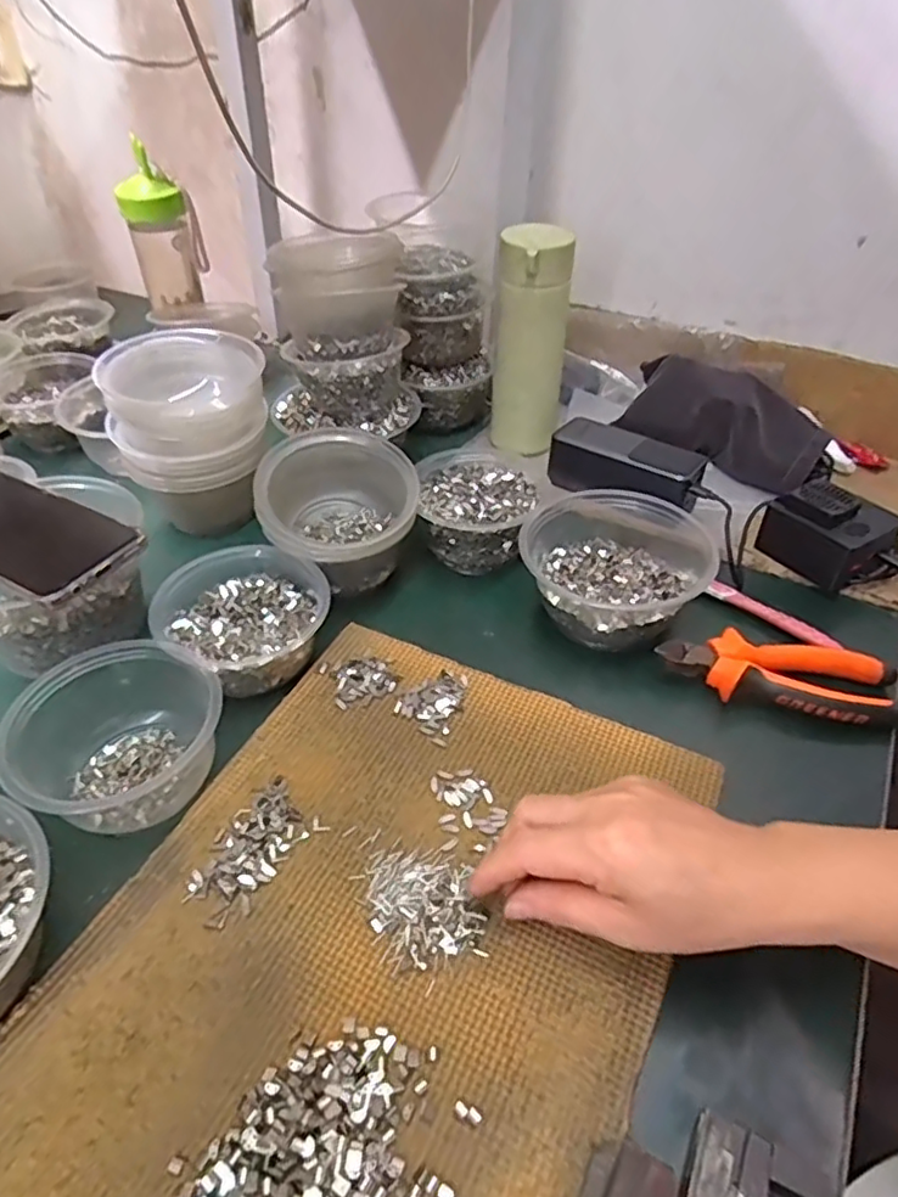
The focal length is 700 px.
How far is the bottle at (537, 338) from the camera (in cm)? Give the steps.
Opposite edges: (540, 222), (517, 456)
True size ≈ 21.3 cm
Size in pixels = √((540 - 517)² + (456 - 222)²) = 235 px
Distance from the camera = focal length · true size / size in pixels = 700 · 21.3 / 235 = 63.4 cm
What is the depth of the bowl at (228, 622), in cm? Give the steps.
Opposite edges: (148, 615), (328, 615)
True size ≈ 12.3 cm
Size in pixels = 328 - 148 = 180 px
Distance from the camera = focal length · true size / size in pixels = 700 · 12.3 / 180 = 47.8 cm
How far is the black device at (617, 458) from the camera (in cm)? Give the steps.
Opposite edges: (550, 449), (701, 482)
True size ≈ 13.8 cm
Size in pixels = √((701 - 550)² + (482 - 449)²) = 155 px
Distance from the camera = focal length · true size / size in pixels = 700 · 13.8 / 155 = 62.3 cm
